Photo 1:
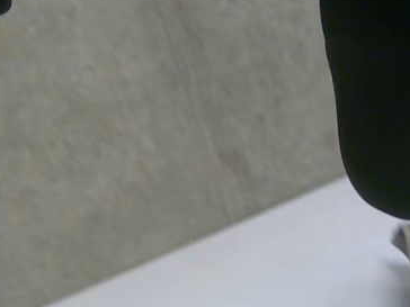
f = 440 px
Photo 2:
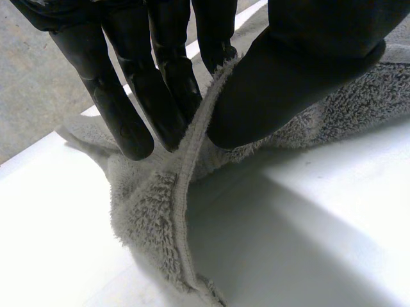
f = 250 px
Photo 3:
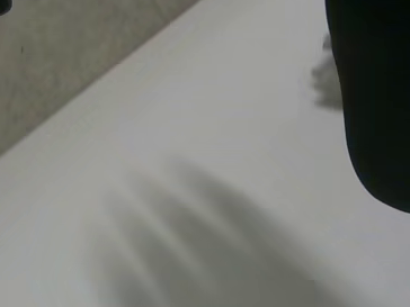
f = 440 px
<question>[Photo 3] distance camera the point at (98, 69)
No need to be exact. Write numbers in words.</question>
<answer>Sixty-four centimetres</answer>
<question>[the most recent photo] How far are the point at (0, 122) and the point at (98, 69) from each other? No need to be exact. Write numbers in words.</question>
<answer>Sixteen centimetres</answer>
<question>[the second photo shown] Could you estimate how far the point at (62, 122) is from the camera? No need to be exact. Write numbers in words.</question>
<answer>Fifty-nine centimetres</answer>
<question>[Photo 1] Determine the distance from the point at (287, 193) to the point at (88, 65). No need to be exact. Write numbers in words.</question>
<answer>Thirty-nine centimetres</answer>
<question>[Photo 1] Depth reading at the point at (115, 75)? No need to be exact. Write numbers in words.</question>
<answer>Sixty-six centimetres</answer>
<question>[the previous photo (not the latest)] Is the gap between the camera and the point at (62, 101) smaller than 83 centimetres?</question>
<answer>Yes</answer>
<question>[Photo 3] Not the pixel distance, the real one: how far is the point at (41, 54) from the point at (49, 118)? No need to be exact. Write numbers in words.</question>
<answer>Nine centimetres</answer>
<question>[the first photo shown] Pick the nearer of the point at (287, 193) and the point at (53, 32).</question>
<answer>The point at (53, 32)</answer>
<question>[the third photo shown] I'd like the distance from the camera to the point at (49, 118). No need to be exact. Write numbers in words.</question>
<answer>Sixty-two centimetres</answer>
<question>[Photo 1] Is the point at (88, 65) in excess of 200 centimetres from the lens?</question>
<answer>No</answer>
